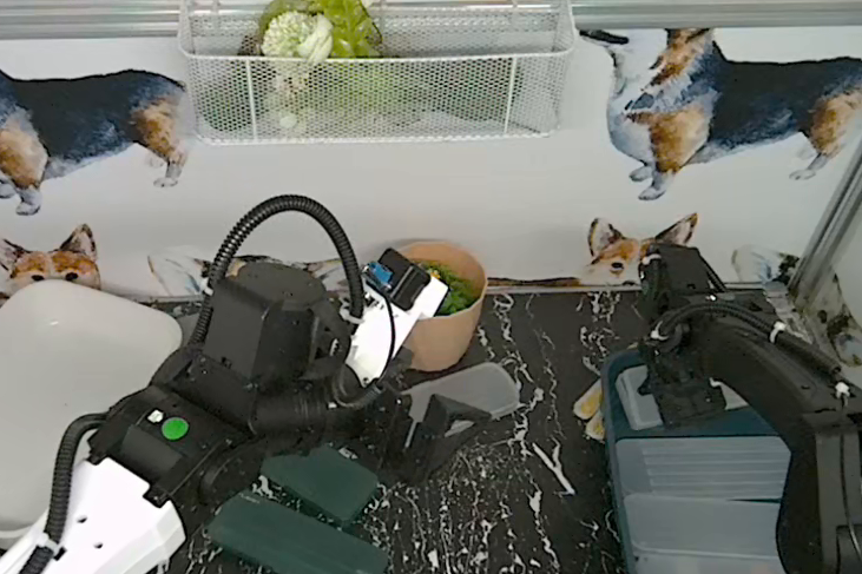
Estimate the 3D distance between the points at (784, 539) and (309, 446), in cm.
34.9
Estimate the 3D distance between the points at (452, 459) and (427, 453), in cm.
1.9
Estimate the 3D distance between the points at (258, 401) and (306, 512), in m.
0.500
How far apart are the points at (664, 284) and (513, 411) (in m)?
0.302
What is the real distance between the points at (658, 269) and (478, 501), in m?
0.336
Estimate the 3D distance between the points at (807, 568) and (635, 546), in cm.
34.2
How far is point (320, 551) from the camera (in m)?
0.980
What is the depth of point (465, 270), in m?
1.142
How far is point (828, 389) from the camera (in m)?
0.639
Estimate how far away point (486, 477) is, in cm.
105.2
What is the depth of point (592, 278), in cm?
127.5
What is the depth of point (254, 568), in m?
0.975
